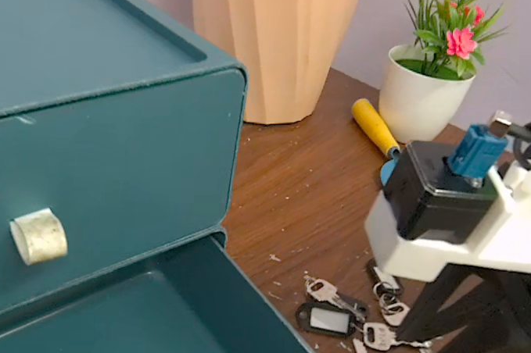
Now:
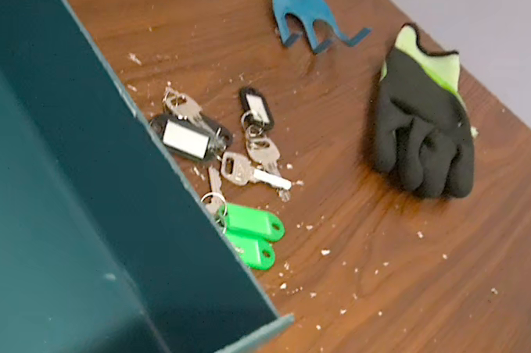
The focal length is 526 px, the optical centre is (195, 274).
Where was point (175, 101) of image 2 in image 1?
[314, 287]
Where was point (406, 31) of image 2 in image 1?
hidden
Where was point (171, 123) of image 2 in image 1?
[315, 308]
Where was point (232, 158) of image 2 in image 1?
[372, 327]
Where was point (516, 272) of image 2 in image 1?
out of view
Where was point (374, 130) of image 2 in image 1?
hidden
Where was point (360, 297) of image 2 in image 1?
out of view
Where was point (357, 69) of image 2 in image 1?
hidden
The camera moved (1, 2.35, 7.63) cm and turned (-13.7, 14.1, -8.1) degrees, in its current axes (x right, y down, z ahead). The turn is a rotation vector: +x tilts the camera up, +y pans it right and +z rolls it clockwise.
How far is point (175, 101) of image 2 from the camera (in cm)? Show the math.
In image 1: (314, 287)
Lens distortion: small, but non-square pixels can throw off triangulation
Depth: about 38.0 cm
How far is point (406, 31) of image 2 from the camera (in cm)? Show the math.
In image 1: hidden, so can't triangulate
Depth: about 55.9 cm
